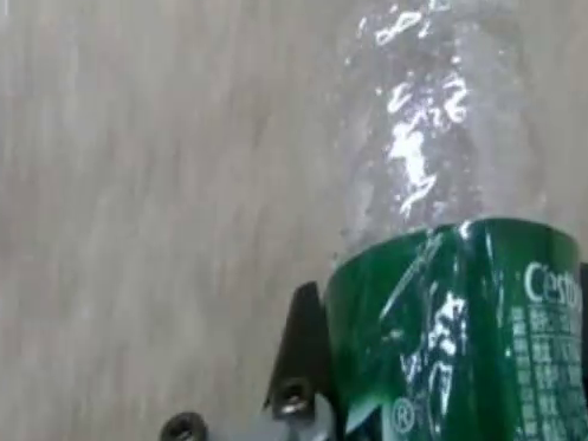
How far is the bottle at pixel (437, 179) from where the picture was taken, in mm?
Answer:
97 mm
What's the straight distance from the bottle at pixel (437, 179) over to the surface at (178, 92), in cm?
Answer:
10.8 cm
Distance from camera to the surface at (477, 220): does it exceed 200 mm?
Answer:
No
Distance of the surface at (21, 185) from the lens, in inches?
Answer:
7.2 in
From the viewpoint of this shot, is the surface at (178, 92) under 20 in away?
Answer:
Yes
